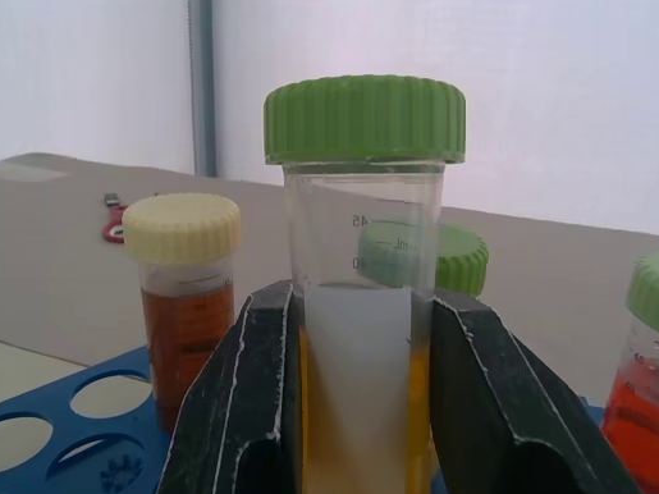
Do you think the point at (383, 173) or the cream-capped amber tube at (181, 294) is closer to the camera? Looks like the point at (383, 173).
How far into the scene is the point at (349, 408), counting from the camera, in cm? Its depth is about 8.3 cm.
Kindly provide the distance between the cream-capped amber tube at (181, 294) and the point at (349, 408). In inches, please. The distance is about 3.0 in.
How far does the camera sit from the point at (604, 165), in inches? 29.9 in from the camera.
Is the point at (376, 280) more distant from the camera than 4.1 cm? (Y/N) Y
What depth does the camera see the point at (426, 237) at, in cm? It's 8.0 cm away.
